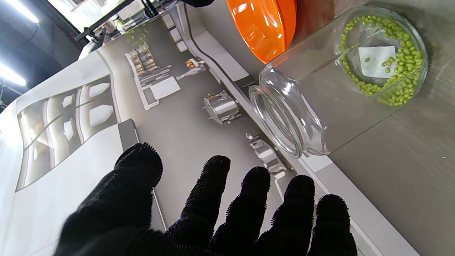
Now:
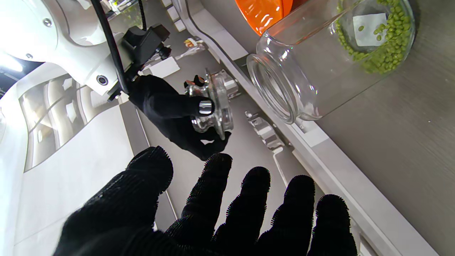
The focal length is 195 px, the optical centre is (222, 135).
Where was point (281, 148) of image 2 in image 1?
[283, 173]
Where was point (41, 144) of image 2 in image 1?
[35, 162]
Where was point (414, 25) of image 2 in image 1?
[427, 61]
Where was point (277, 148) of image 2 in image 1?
[278, 173]
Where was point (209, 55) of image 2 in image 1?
[210, 76]
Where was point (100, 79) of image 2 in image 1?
moved
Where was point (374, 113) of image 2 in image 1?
[382, 143]
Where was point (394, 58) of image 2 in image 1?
[405, 92]
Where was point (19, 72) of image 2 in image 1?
[22, 86]
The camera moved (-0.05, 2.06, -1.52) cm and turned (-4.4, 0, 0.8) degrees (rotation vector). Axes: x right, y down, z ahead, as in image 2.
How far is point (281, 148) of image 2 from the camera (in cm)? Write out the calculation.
In image 1: (283, 173)
Lens distortion: small
With the camera's turn undone = (283, 173) rotated by (4.4, 0, -0.8) degrees = (283, 157)
Parallax in y = 157 − 148 = 9 px, too small to triangulate
Depth by eye ≈ 51.1 cm
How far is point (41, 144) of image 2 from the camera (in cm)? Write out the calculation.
In image 1: (35, 162)
Lens distortion: small
With the camera's turn undone = (35, 162) rotated by (4.4, 0, -0.8) degrees = (37, 149)
Parallax in y = 149 − 144 = 5 px, too small to triangulate
Depth by eye ≈ 69.8 cm
